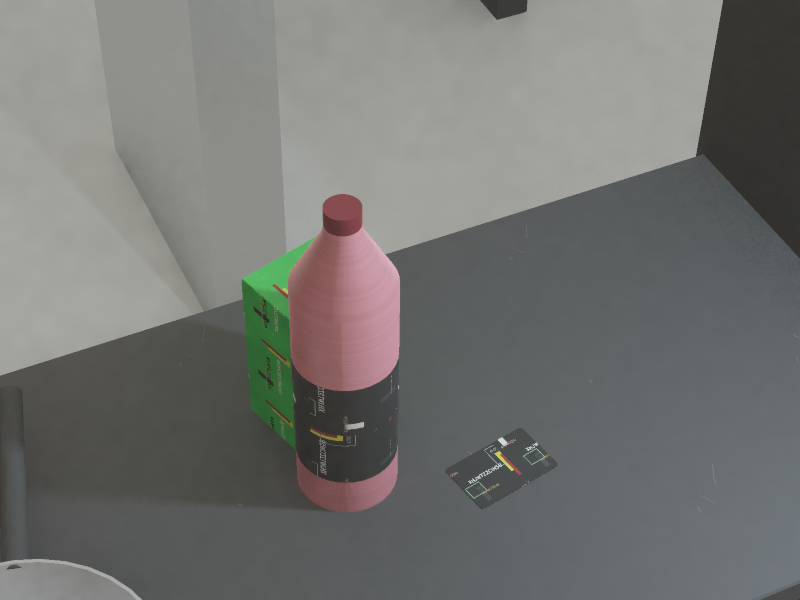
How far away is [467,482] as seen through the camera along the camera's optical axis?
4.828 ft

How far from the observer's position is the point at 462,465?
1485 mm

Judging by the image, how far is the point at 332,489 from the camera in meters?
1.429

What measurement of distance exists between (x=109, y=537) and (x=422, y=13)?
2320 mm

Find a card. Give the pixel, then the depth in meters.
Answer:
(501,468), 1.483 meters

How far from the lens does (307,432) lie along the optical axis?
1.394m

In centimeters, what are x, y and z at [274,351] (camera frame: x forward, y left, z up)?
(143.1, 10.6, -4.4)

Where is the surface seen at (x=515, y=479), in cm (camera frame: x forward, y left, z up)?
(147.4, -10.1, -15.7)

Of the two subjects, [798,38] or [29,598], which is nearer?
[29,598]

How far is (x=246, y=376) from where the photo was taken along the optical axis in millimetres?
1559

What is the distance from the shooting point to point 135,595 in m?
1.331

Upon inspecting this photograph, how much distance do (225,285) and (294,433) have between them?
134.8 centimetres

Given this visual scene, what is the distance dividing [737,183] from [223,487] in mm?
642

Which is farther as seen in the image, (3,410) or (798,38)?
(798,38)

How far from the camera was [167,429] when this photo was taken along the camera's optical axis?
4.961 feet

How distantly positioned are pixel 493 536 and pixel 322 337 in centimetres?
25.7

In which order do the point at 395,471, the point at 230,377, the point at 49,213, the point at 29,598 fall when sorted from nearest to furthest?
the point at 29,598 → the point at 395,471 → the point at 230,377 → the point at 49,213

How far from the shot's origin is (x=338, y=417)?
1361mm
